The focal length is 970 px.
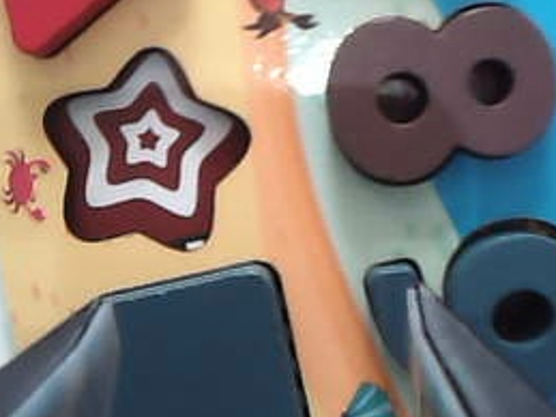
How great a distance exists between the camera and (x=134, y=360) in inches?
6.14

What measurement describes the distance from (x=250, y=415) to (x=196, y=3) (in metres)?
0.066

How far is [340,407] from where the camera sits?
163 millimetres

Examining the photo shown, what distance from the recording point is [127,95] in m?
0.162

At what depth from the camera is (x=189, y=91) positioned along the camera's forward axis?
15.9cm

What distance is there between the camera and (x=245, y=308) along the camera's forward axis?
0.509ft

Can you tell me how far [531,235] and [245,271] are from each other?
45 millimetres

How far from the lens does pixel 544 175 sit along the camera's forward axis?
0.158m

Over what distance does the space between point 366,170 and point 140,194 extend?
3.9cm

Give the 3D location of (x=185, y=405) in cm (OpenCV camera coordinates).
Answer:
(-1.5, 3.1, 15.7)

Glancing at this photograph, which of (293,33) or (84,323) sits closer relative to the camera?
(84,323)

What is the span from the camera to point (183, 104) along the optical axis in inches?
6.37

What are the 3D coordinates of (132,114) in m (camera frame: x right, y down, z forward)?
(-0.024, -0.016, 0.163)

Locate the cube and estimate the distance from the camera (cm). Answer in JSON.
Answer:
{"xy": [202, 377], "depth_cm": 15.7}

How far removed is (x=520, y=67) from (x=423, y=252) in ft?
0.111

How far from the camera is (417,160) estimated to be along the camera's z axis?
15.2 centimetres

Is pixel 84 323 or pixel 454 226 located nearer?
pixel 84 323
